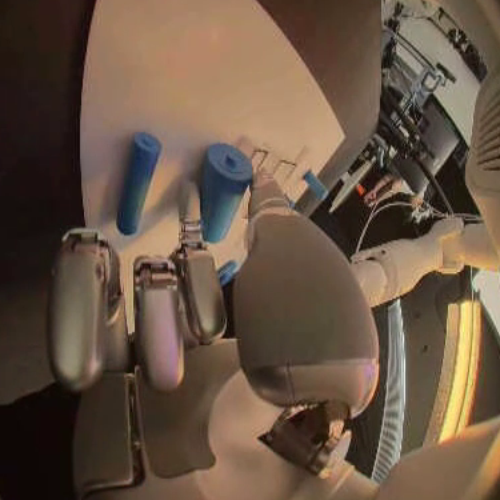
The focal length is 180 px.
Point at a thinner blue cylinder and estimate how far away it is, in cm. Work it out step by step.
Pixel: (138, 180)
Edges: (125, 235), (148, 134)
Span in the image = √((148 - 125)² + (235 - 134)²) = 104 px
True span ≈ 5.0 cm
Depth = focal length × true span / span in the image = 180 × 5.0 / 104 = 8.7 cm
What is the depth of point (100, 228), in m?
0.100
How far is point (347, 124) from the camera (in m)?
0.256
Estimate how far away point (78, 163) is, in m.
0.065
